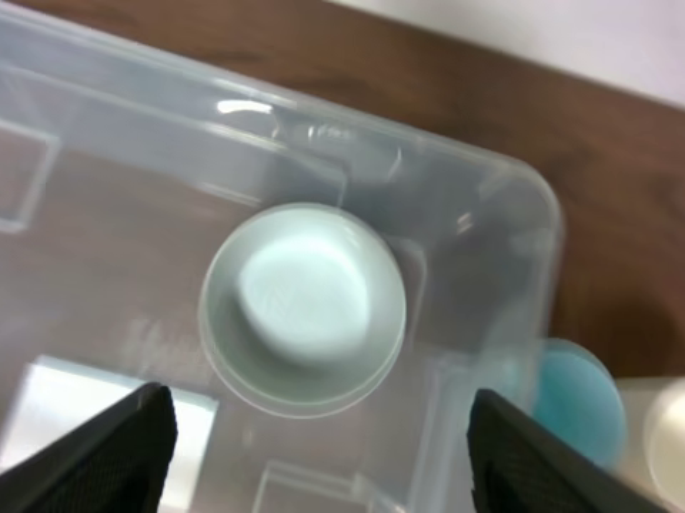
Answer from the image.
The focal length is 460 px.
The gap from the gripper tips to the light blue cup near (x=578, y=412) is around 9.1 inches.
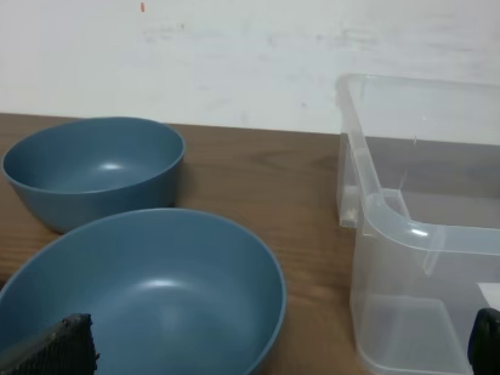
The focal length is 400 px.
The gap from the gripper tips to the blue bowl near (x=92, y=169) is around 16.8 inches.
